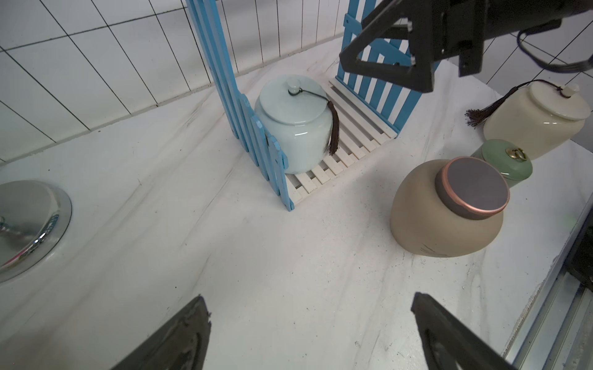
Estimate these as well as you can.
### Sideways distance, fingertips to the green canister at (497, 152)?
right by 12.4 inches

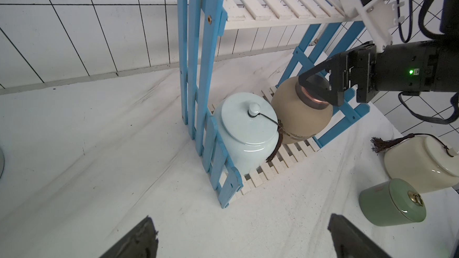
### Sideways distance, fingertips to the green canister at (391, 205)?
right by 12.0 inches

